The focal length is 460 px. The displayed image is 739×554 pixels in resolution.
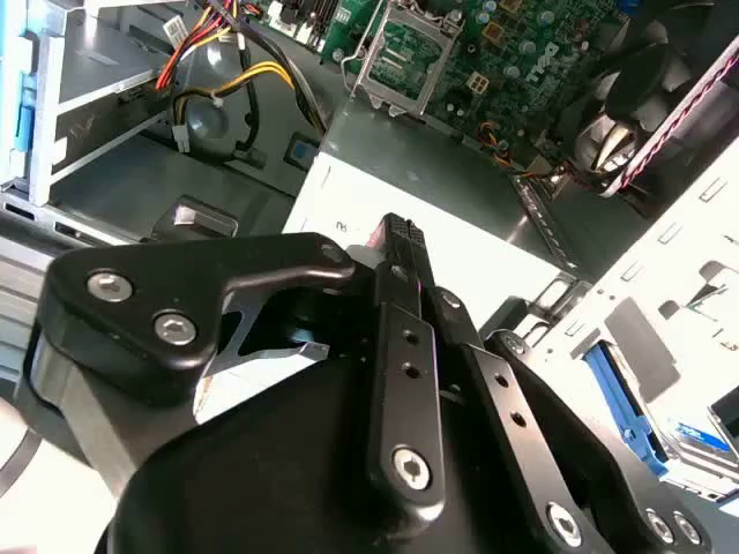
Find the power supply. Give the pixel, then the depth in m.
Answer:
[450, 191], 0.235 m

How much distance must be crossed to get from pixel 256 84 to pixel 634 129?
9.49 inches

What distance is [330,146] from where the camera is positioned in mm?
206

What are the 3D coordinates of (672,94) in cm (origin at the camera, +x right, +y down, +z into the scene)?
(13.2, -7.8, 19.5)

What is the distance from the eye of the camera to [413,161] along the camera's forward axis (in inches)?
9.71

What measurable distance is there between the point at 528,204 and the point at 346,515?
259 millimetres

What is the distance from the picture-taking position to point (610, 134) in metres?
0.227

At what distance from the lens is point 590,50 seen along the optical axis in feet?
0.949

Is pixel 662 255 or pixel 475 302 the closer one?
pixel 662 255

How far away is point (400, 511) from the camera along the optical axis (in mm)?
59

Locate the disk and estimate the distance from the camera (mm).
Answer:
[692,433], 336 mm

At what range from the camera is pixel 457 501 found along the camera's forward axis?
72 mm

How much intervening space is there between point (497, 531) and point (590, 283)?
0.173 m

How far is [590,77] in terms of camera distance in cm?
25.7

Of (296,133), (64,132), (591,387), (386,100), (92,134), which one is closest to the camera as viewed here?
(64,132)

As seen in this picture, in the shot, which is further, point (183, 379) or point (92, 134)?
point (92, 134)

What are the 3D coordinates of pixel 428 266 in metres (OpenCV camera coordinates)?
(0.019, -0.003, 0.141)

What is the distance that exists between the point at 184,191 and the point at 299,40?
0.124 metres

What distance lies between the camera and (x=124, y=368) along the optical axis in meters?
0.069
